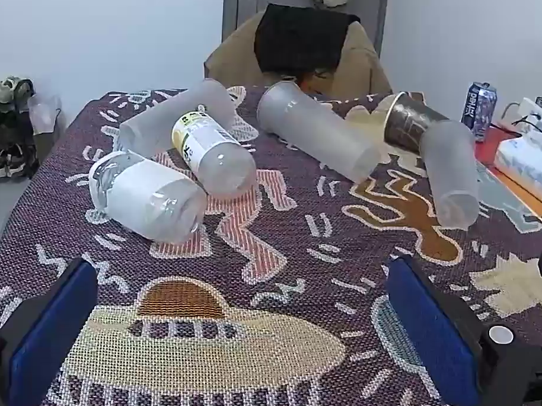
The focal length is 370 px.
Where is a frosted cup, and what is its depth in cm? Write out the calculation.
Pixel: (295, 117)
Edge pixels: (306, 153), (331, 110)
Apparent span = √((331 - 306)² + (153 - 110)²) = 50 px
True span ≈ 7.1 cm
Distance from the camera = focal length · true span / apparent span = 370 · 7.1 / 50 = 52.5 cm
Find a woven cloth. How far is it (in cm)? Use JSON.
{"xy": [242, 392], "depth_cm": 20.6}
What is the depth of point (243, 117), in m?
0.630
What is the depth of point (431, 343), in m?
0.079
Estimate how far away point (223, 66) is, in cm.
118.4
